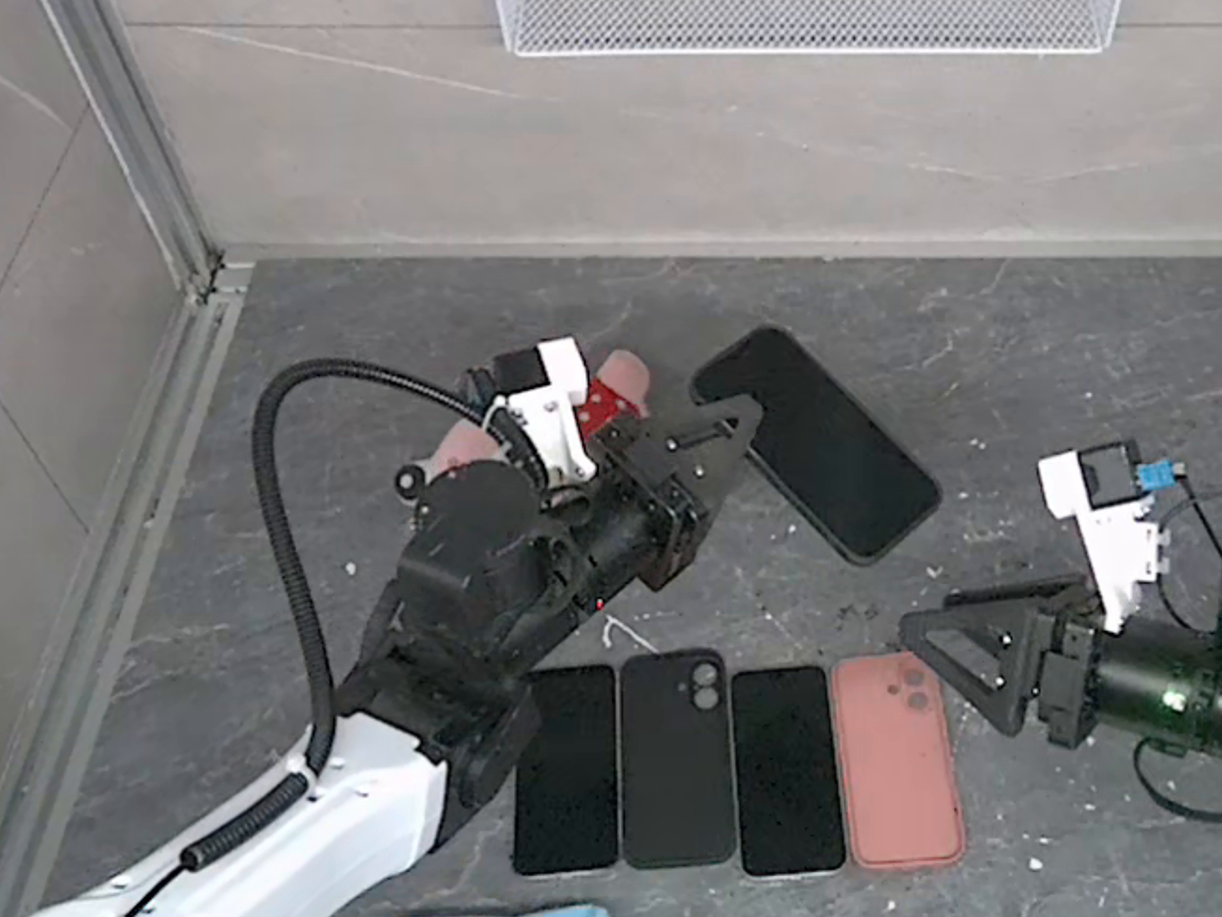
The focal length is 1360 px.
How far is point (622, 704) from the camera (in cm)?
94.7
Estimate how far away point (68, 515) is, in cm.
106.9
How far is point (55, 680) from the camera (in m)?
1.016
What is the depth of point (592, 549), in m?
0.688
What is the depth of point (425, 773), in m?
0.583
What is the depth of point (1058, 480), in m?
0.686
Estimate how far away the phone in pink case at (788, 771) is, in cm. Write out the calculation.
True size ~ 13.8 cm
Edge pixels: (783, 668), (793, 874)
Size in pixels = sqrt((793 - 783)**2 + (874 - 668)**2) = 206 px
Depth = focal length * true size / size in pixels = 1360 * 13.8 / 206 = 91.1 cm
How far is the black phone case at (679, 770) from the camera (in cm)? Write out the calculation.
True size ~ 13.4 cm
Edge pixels: (679, 672), (679, 867)
Size in pixels = 867 - 672 = 195 px
Depth = focal length * true size / size in pixels = 1360 * 13.4 / 195 = 93.5 cm
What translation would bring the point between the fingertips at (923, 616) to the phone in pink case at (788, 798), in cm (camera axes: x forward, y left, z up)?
17.3, 7.2, -15.2
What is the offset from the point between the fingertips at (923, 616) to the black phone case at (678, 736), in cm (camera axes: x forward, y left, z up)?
19.4, 14.7, -11.7
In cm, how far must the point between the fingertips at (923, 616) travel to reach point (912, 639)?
3.5
